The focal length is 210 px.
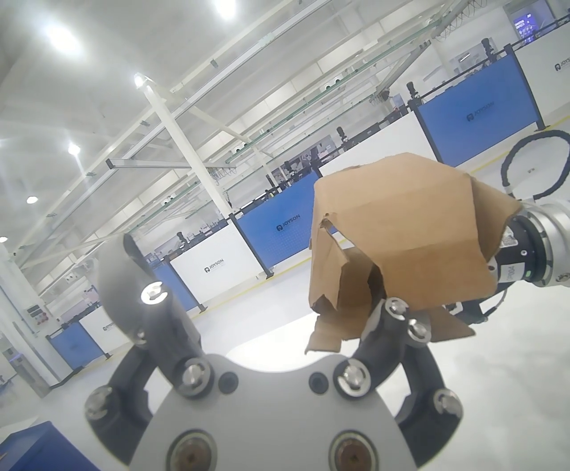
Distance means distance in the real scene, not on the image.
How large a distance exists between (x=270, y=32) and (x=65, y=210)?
6340 mm

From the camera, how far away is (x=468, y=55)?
453.4cm

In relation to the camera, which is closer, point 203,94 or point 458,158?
point 458,158

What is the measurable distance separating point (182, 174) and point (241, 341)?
202.22 inches

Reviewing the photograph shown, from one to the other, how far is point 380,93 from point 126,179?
7.359m

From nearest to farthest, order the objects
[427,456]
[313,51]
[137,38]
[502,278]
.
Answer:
[427,456] < [502,278] < [137,38] < [313,51]

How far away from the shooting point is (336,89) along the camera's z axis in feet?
19.139

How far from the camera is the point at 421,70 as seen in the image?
5.239 meters

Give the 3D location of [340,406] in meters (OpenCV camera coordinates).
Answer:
(0.016, 0.043, 0.052)

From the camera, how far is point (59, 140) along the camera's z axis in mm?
3779

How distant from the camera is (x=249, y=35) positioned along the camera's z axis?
3881 mm

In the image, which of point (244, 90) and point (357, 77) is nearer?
point (244, 90)

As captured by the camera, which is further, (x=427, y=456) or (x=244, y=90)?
(x=244, y=90)

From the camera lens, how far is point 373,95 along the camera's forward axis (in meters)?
5.856

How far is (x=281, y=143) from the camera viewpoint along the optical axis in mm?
6324

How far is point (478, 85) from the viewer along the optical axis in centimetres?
252.3

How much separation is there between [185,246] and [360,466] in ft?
13.523

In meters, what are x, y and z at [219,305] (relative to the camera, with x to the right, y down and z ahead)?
(-1.006, 1.239, 3.747)

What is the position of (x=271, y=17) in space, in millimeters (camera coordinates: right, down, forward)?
(-97, -4001, 3671)

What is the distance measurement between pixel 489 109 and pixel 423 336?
13.367ft

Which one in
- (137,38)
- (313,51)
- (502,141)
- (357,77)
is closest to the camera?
(502,141)

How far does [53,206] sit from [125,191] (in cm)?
162.1

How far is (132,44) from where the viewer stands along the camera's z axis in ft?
10.324
